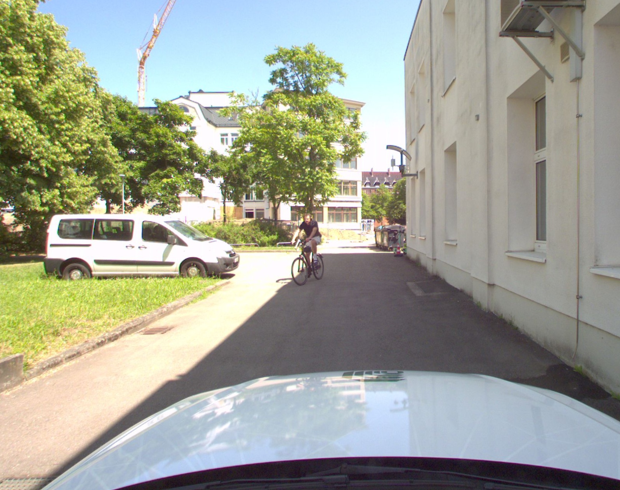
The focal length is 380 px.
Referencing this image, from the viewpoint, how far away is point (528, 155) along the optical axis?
5.10 m

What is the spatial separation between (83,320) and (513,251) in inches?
256

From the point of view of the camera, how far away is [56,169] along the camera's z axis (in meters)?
17.1

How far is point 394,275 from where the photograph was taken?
10681mm

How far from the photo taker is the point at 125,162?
30587 mm

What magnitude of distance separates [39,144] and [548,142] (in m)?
17.4

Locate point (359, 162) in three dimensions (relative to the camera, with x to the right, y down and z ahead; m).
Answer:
(8.29, -13.00, 59.14)

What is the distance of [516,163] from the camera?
16.9ft

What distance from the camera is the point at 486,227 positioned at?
5.76 meters

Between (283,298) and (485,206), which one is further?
(283,298)

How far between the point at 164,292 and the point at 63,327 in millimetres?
2513

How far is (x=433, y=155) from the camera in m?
10.1

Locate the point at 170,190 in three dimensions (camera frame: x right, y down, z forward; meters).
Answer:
(-8.80, -3.54, 26.21)

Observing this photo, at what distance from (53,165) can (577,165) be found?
1889cm

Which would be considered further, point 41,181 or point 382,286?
point 41,181

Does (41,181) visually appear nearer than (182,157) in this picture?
Yes

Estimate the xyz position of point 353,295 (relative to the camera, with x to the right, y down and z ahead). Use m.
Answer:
(0.99, 1.06, 8.03)

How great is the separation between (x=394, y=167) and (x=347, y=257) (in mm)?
4538

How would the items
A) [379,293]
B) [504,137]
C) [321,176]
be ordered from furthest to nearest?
1. [321,176]
2. [379,293]
3. [504,137]

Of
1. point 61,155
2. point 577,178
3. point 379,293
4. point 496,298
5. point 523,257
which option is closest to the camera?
point 577,178

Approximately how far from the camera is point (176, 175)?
88.7ft

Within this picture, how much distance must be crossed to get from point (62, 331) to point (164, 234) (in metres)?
6.88

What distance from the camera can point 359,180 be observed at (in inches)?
2330
